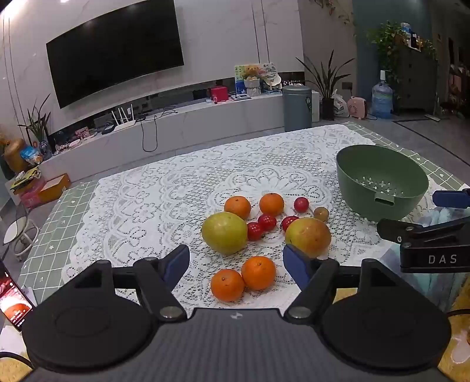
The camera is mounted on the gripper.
Someone faces the lens and wants the green mango near (225, 232). Starting from the red-yellow mango near (308, 236), which way should they reach, their right or left?
=> Right
Going straight to the red-yellow mango near (308, 236) from the green mango near (225, 232), does the wrist move toward the image's left or right side?
=> Right
